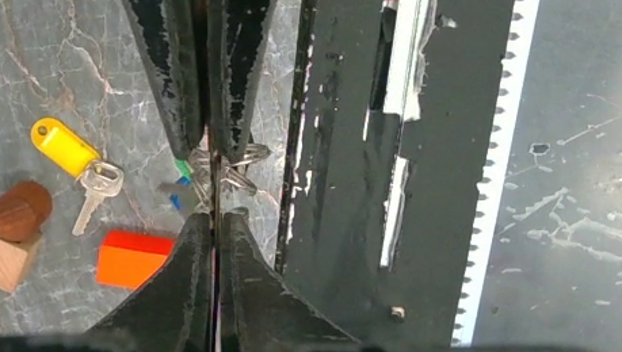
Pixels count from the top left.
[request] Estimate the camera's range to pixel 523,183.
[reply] 377mm
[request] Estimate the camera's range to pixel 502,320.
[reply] 402mm
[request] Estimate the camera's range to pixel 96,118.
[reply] 337mm
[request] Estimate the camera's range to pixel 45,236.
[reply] 353mm
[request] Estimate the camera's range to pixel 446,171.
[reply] 369mm
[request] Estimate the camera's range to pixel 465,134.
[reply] 364mm
